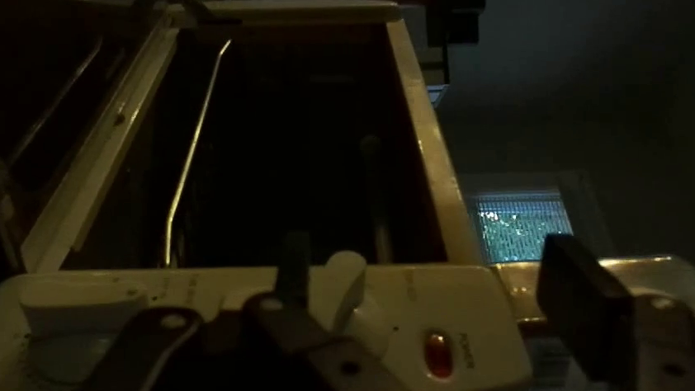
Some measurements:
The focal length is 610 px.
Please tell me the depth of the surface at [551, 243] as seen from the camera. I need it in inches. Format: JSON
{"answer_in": 6.4}
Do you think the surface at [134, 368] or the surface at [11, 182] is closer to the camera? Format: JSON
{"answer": "surface at [134, 368]"}
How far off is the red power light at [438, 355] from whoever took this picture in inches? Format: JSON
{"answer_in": 7.4}
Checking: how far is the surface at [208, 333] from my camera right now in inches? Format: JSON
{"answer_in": 4.6}
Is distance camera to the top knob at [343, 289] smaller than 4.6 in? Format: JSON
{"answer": false}
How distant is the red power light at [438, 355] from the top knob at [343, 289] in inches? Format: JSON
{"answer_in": 1.4}
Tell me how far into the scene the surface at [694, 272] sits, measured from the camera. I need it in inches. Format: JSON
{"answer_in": 9.6}
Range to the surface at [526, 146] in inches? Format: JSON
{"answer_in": 112.7}
